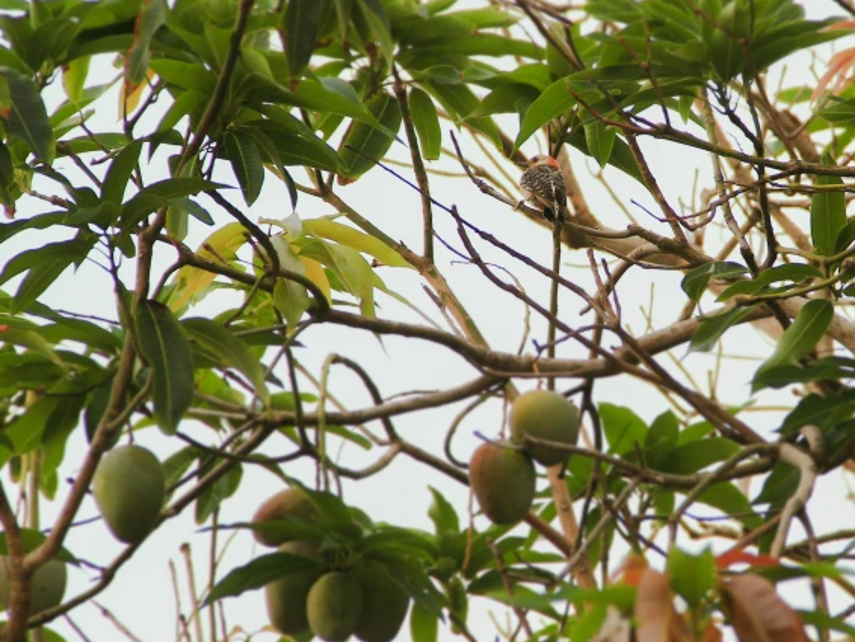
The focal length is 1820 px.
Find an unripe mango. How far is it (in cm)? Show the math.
Position in the image: (130, 491)
Edges: (129, 446), (132, 543)
Apparent span = sqrt((132 - 129)^2 + (543 - 446)^2) = 97 px
True span: about 9.5 cm
Depth = focal length * true span / apparent span = 1820 * 9.5 / 97 = 178.2 cm
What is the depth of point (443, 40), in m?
2.272
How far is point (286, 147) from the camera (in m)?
1.985
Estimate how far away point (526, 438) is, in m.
1.814
